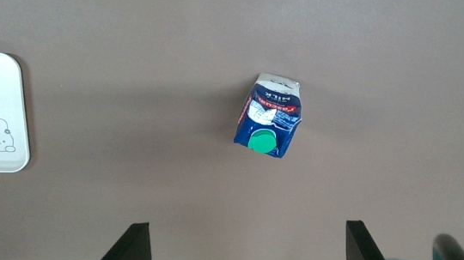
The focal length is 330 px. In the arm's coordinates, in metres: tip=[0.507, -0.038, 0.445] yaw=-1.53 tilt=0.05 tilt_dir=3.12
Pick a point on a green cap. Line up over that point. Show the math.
Green cap: pixel (263, 138)
Going straight down, the gripper lands at: (259, 120)
Error right in the image ≈ 0.004 m
Error up in the image ≈ -0.022 m
Image right, in the arm's axes = (cos(yaw), sin(yaw)) = (cos(-1.53), sin(-1.53)) = (0.041, -0.999)
Image up, in the arm's axes = (-sin(yaw), cos(yaw)) = (0.999, 0.041)
Move = error right × image right + error up × image up = 0.004 × (0.041, -0.999) + (-0.022) × (0.999, 0.041) = (-0.022, -0.005) m
New position = tip + move = (0.507, -0.038) + (-0.022, -0.005) = (0.485, -0.043) m
Length of the move = √((-0.022)² + (-0.005)²) = 0.023 m
Lined up to begin with (within 0.02 m)? 0.023 ≥ 0.02, so no
